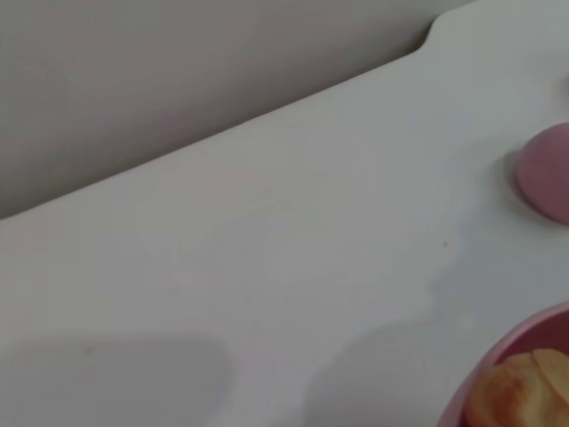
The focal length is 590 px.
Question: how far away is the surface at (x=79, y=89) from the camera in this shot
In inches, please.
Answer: 11.9in

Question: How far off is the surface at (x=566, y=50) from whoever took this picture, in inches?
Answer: 18.6in

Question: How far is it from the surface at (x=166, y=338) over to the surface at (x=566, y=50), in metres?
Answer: 0.385m

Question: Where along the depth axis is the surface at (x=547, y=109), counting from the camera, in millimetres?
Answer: 425mm

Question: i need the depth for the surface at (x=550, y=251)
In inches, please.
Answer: 13.8in

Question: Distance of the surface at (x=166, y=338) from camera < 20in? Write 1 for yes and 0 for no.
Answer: 1

